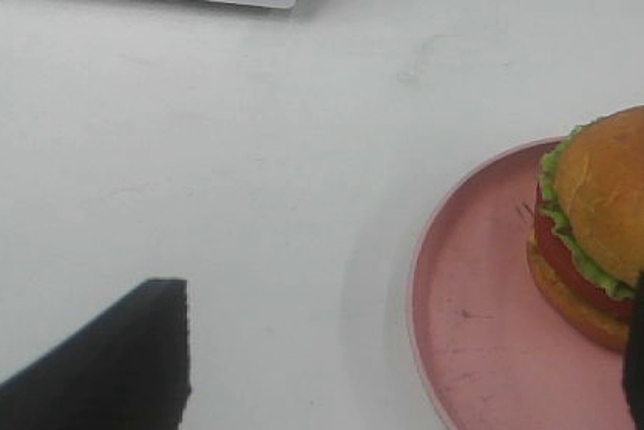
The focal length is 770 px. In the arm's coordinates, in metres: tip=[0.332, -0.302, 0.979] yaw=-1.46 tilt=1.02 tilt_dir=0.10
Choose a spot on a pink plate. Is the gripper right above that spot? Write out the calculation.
Pink plate: pixel (487, 362)
Going straight down, the gripper lands: below the image
Error right in the image ≈ 0.051 m
Error up in the image ≈ 0.093 m
Image right, in the arm's axes = (cos(yaw), sin(yaw)) = (cos(-1.46), sin(-1.46)) = (0.111, -0.994)
Image up, in the arm's axes = (-sin(yaw), cos(yaw)) = (0.994, 0.111)
Move = error right × image right + error up × image up = 0.051 × (0.111, -0.994) + 0.093 × (0.994, 0.111) = (0.098, -0.040) m
Target = tip + move = (0.332, -0.302) + (0.098, -0.040) = (0.430, -0.342) m
Distance to move = √(0.098² + (-0.040)²) = 0.106 m
Lined up (within 0.02 m)? 0.106 ≥ 0.02, so no
